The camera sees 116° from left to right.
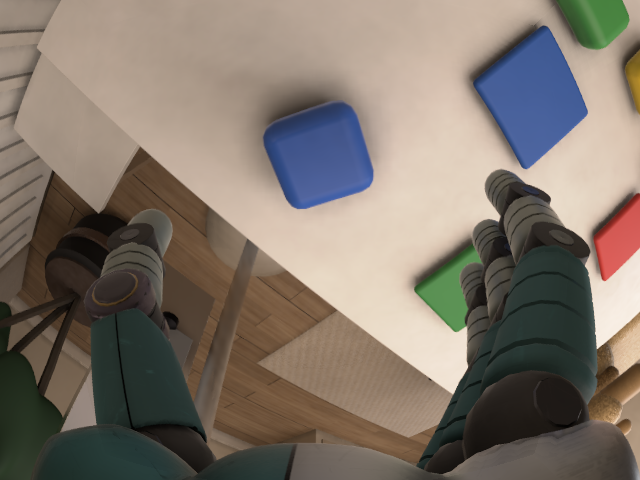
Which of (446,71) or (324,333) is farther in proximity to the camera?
(324,333)

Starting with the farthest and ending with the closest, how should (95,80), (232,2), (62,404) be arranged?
(62,404), (95,80), (232,2)

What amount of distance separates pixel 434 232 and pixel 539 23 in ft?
0.982

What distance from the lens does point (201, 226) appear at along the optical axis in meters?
1.280

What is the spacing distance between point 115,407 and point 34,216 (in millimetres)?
1670

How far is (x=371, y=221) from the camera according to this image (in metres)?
0.376

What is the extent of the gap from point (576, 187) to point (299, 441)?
8.453 feet

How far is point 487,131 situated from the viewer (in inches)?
12.44

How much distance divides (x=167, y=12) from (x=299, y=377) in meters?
1.887

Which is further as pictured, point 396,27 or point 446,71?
point 446,71

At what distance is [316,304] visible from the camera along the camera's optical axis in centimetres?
150.0

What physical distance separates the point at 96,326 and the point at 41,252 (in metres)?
1.980

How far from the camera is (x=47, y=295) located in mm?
1520

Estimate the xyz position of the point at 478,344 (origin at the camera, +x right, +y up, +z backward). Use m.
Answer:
(0.088, -0.058, -0.154)

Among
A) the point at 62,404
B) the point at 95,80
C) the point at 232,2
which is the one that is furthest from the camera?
the point at 62,404

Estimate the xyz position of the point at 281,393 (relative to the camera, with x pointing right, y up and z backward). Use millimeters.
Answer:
(-254, -1013, -1913)

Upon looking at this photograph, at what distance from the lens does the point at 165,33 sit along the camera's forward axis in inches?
10.16

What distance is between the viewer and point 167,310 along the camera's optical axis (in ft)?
1.863

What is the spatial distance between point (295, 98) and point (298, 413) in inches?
88.65

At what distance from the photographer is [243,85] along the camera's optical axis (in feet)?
0.964

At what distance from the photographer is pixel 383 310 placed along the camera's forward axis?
0.450 m

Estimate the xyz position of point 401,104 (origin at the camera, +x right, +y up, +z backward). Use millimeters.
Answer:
(86, 142, -305)

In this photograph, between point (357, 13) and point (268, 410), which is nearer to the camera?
point (357, 13)
